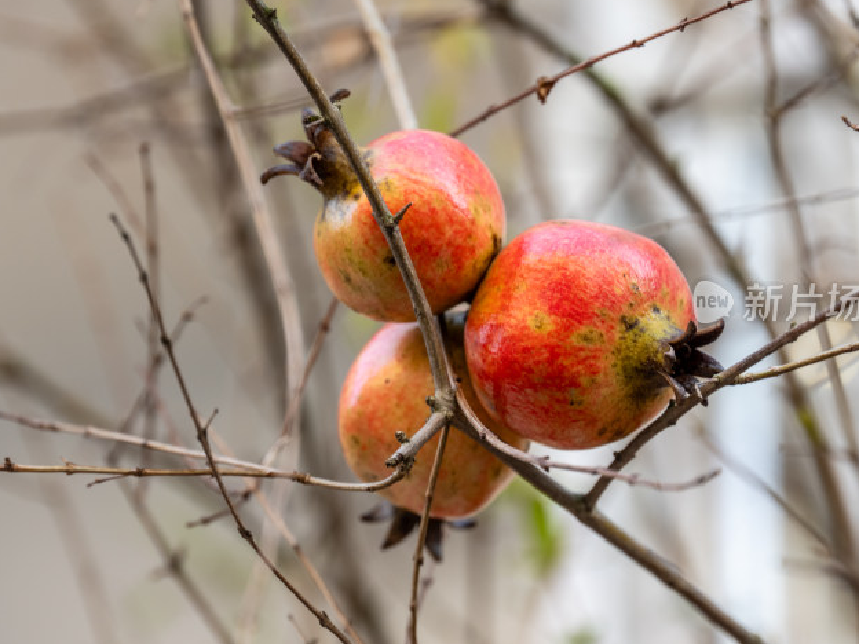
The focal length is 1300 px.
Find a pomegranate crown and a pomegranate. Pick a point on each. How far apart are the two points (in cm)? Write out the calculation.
Pomegranate crown: pixel (313, 150), depth ≈ 46.3 cm
Pomegranate: pixel (584, 333), depth ≈ 42.9 cm
Offset in the image plane ≈ 11.3 cm
Depth offset = 46.3 - 42.9 = 3.4 cm
Distance = √(offset in the image plane² + depth offset²) = √(11.3² + 3.4²) = 11.8 cm
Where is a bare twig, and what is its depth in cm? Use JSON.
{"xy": [154, 447], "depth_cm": 45.9}
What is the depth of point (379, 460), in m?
0.472
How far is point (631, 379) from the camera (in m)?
0.435
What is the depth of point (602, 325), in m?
0.430
